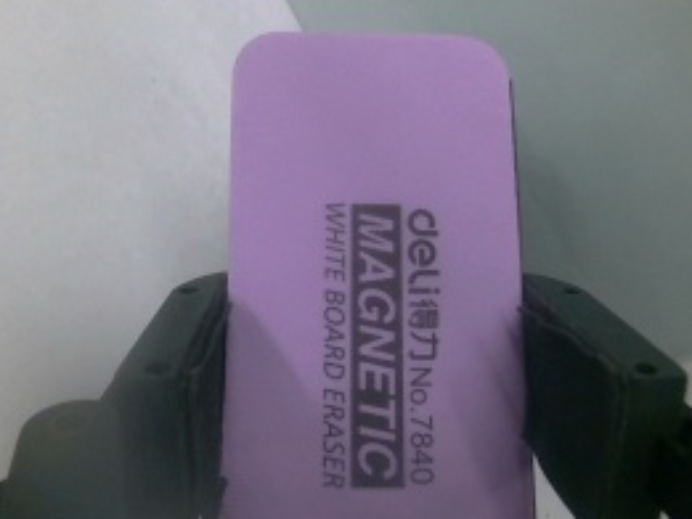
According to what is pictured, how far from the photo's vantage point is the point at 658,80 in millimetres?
116

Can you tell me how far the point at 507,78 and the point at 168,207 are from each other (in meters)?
0.116

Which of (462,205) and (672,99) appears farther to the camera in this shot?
(672,99)

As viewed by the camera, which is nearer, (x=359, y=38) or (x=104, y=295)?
(x=359, y=38)

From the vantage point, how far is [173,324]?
79 millimetres

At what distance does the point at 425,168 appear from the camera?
0.283 ft

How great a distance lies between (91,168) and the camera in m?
0.177

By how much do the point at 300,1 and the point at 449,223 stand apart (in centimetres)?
15.4

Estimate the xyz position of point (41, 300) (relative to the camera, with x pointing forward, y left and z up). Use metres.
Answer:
(0.158, 0.086, -0.012)

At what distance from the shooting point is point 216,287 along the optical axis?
8.9cm

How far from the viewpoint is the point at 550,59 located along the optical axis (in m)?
0.134

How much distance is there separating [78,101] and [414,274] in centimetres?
15.2

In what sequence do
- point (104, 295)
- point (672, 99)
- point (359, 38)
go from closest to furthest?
point (359, 38)
point (672, 99)
point (104, 295)

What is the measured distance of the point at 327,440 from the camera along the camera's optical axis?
80mm

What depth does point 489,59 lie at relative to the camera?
90mm

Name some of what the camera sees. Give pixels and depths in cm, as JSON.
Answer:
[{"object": "purple eraser", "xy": [375, 321], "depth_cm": 8.3}]

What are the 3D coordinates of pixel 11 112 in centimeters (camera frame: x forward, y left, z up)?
(18.2, 10.8, 4.7)

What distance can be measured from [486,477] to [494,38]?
109mm
